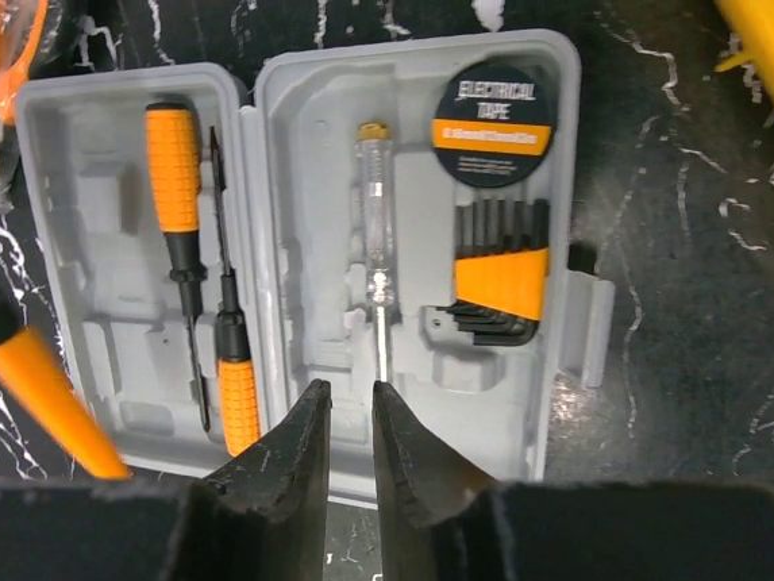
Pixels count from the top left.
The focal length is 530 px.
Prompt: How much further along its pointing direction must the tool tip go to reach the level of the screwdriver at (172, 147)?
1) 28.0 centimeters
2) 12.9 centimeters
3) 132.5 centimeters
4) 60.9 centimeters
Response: 2)

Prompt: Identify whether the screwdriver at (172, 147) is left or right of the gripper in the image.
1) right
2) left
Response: 2)

